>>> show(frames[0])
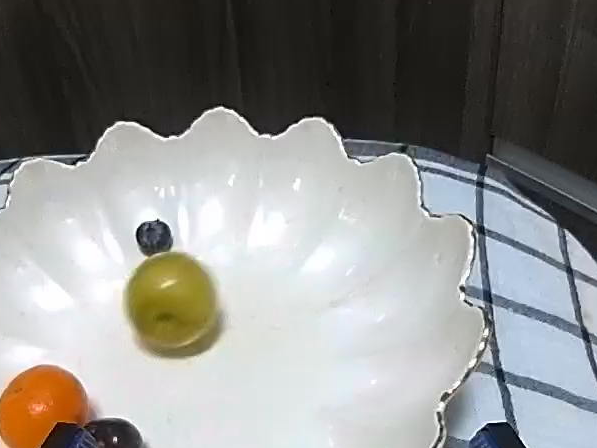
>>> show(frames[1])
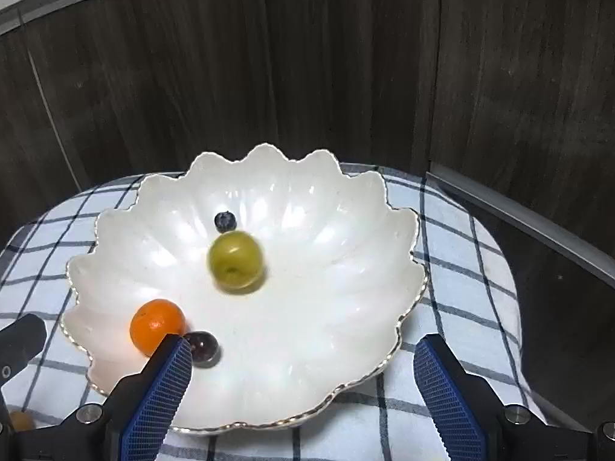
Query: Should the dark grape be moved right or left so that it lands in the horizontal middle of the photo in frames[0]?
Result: Right.
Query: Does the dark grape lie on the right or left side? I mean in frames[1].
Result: Left.
